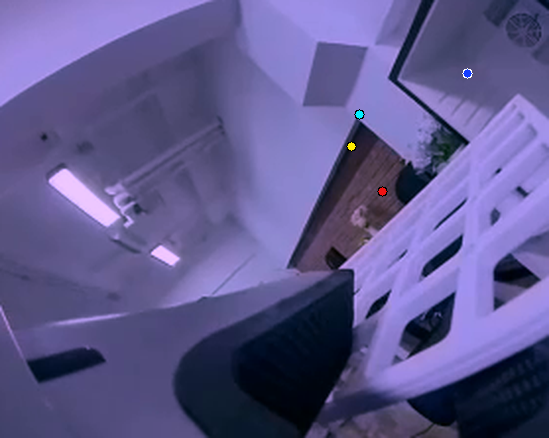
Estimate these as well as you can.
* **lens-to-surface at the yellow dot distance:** 5.9 feet
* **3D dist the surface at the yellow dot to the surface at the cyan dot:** 1.9 feet
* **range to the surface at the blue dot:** 1.8 feet
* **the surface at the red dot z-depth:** 6.1 feet
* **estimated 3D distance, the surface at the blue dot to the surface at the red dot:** 4.5 feet
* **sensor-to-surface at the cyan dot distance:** 4.1 feet
